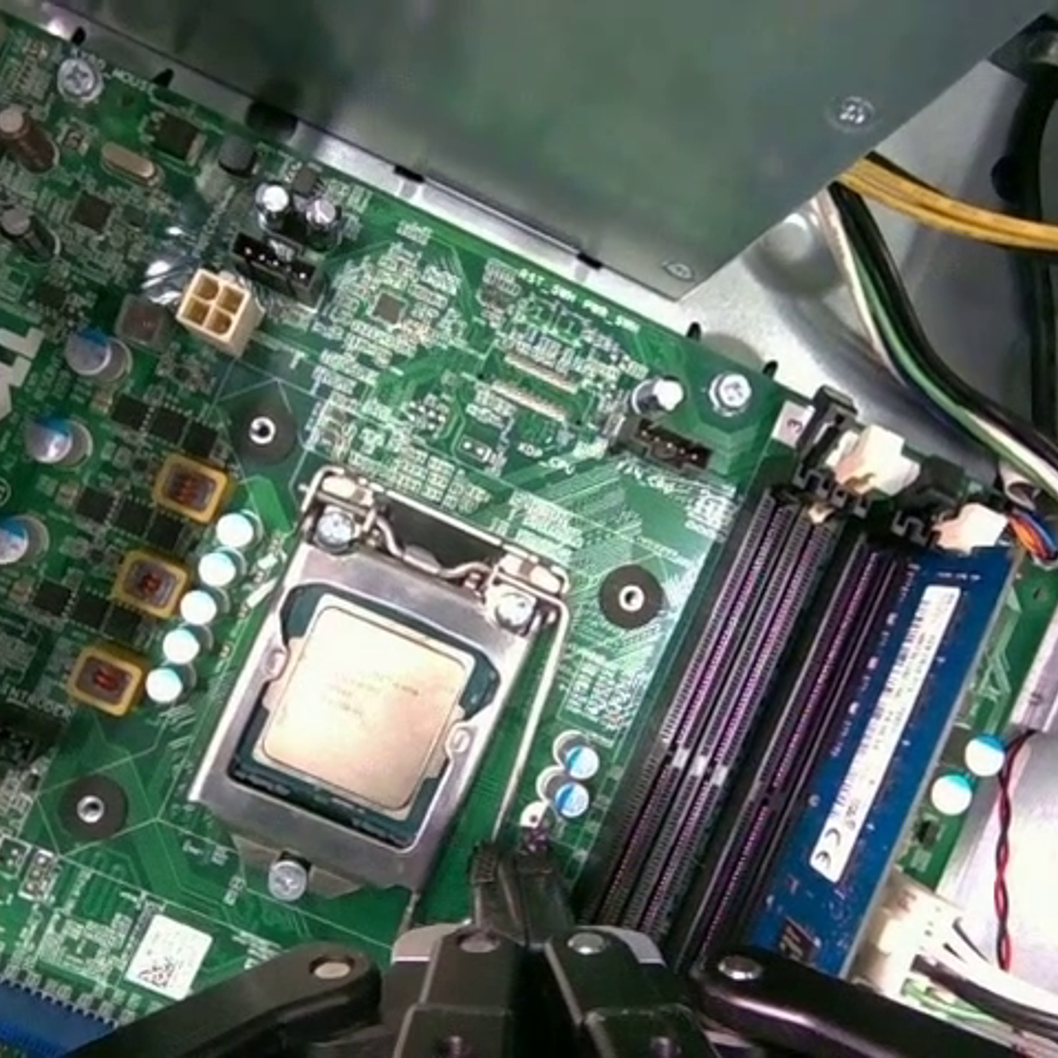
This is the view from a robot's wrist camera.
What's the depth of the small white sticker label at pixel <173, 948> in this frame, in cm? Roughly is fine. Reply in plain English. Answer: The z-distance from the camera to the small white sticker label at pixel <173, 948> is 16 centimeters.
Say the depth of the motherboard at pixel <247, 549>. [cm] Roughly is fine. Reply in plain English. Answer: Measured from the camera, the motherboard at pixel <247, 549> is 16 centimeters away.
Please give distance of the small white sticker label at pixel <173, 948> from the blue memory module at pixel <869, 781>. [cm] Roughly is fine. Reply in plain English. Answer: The actual distance between the small white sticker label at pixel <173, 948> and the blue memory module at pixel <869, 781> is close to 13 centimeters.
